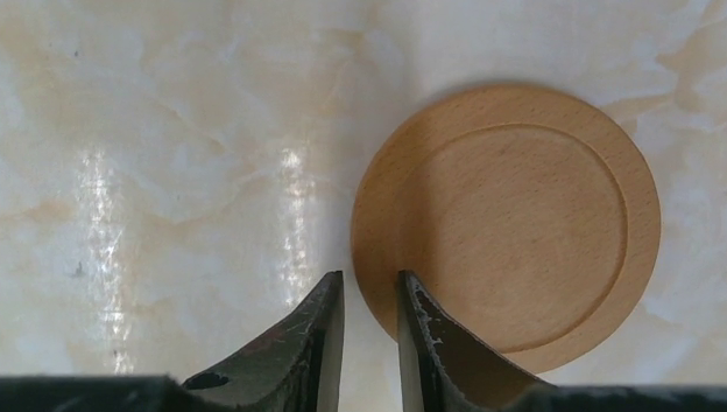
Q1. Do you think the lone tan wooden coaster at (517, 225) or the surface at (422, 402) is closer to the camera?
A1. The surface at (422, 402) is closer to the camera.

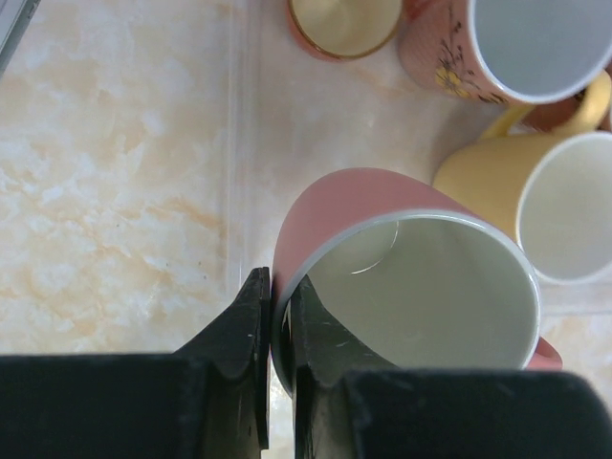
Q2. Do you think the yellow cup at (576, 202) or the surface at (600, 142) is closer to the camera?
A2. The surface at (600, 142) is closer to the camera.

